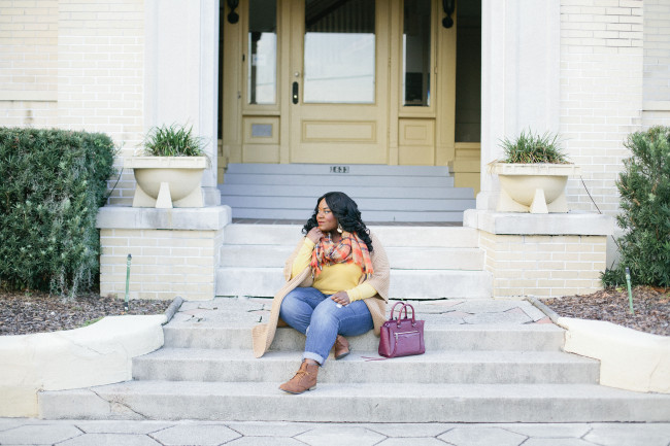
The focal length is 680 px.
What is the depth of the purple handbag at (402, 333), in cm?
435.5
